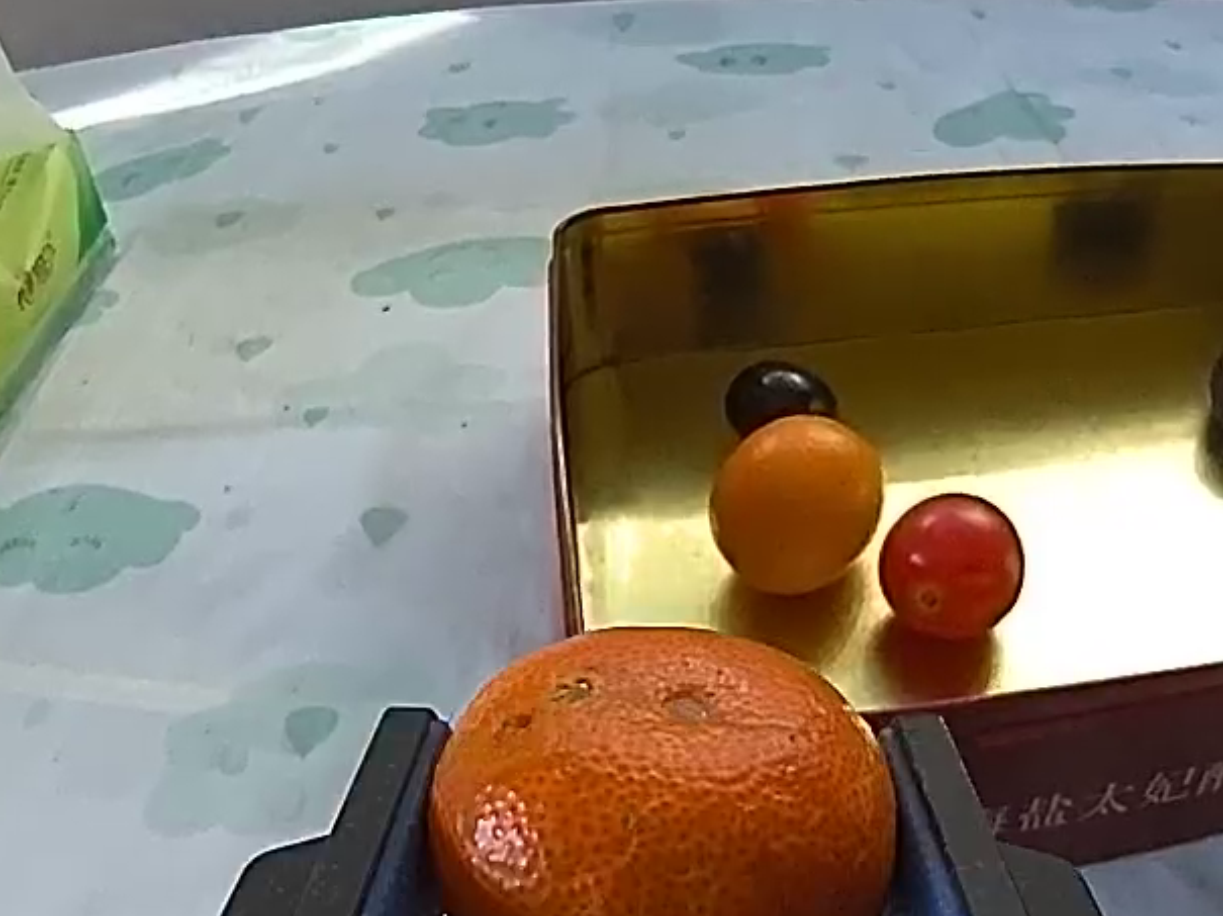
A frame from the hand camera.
Q1. Which way should someone move the red tomato near (951, 561) so it appears centred left-to-right in the photo, with the camera unchanged?
A1. left

Q2. Does the width of the red tomato near (951, 561) fall short of 6cm?
A2. yes

